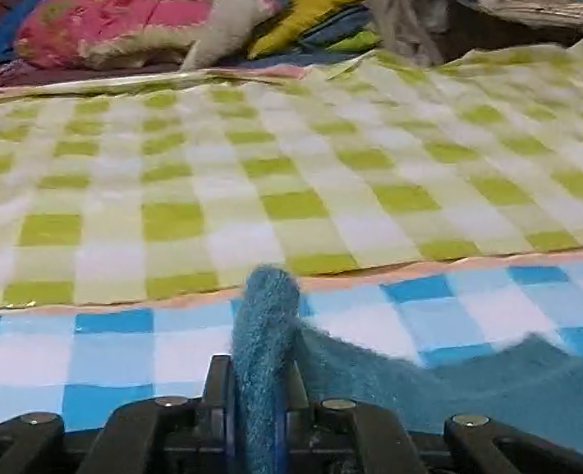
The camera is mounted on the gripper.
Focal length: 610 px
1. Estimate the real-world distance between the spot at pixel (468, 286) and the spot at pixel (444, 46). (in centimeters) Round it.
about 151 centimeters
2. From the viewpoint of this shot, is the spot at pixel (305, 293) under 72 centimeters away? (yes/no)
yes
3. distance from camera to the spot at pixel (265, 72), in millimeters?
about 1047 millimeters
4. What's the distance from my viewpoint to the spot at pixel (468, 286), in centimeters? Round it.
about 45 centimeters
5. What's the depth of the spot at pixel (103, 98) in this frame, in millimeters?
about 920 millimeters
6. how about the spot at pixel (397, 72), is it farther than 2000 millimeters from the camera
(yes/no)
no
